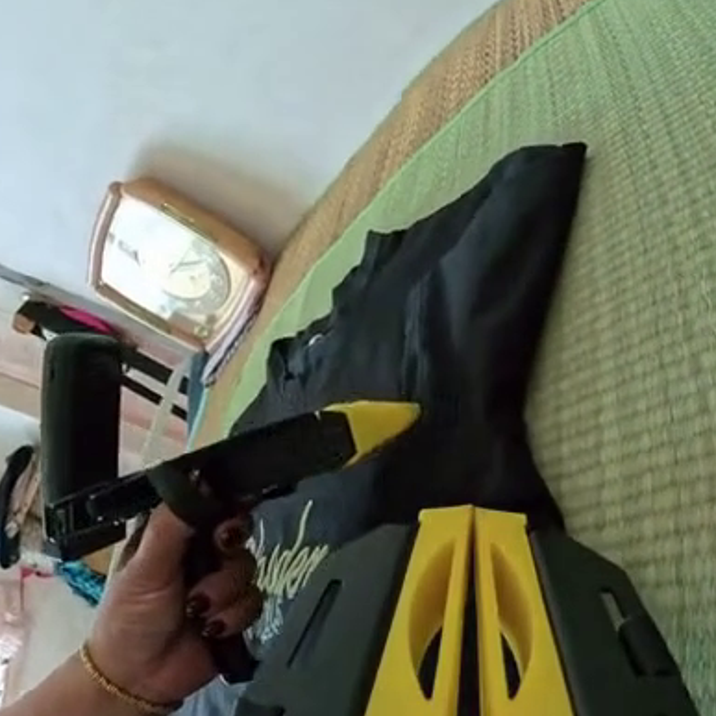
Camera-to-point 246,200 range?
1.134 m
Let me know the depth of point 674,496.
0.146 m
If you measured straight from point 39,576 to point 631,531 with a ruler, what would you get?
3.592 m
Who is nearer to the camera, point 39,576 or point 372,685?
point 372,685
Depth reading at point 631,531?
0.154 m
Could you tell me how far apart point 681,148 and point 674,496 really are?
0.190 m
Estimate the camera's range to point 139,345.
1.607 m
